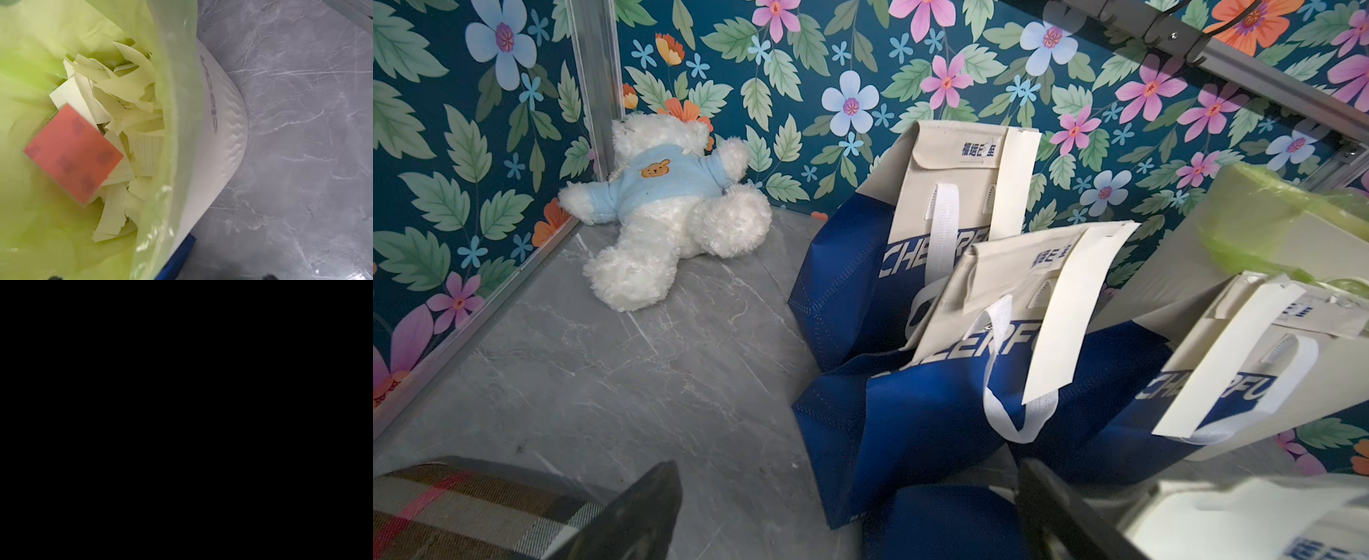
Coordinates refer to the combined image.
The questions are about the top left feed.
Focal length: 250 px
* **the orange block seen at column 71, row 153 measured width:** 93 millimetres
